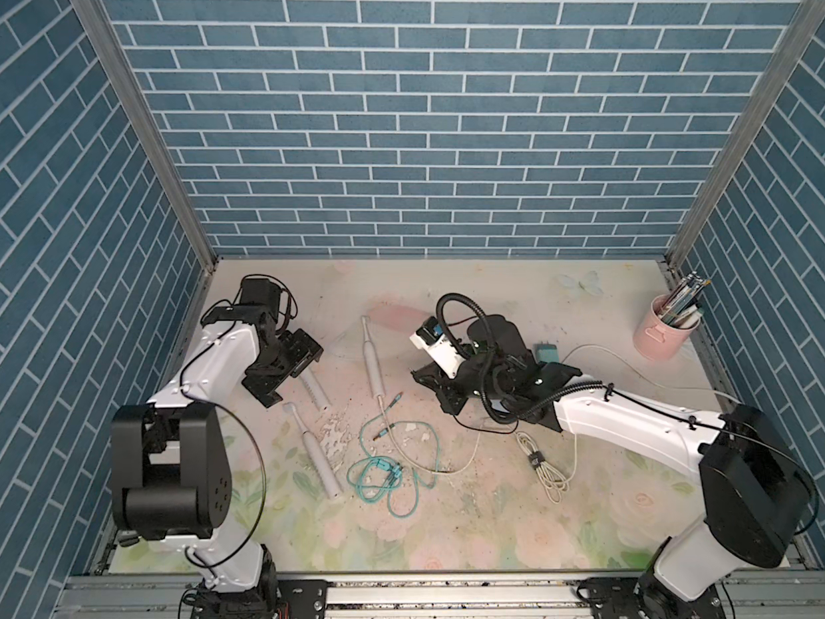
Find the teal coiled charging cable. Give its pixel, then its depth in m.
(370, 475), 0.888 m
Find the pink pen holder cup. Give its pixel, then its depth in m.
(653, 339), 1.002 m
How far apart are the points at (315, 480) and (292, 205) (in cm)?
61.6
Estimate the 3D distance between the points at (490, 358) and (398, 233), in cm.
62.4
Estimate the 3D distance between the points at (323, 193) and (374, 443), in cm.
57.1
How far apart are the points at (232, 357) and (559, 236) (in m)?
0.890
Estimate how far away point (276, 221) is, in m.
1.191
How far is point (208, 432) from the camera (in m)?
0.463
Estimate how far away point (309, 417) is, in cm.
95.4
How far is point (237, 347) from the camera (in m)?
0.601
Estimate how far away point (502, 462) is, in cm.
90.6
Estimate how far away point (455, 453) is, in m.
0.915
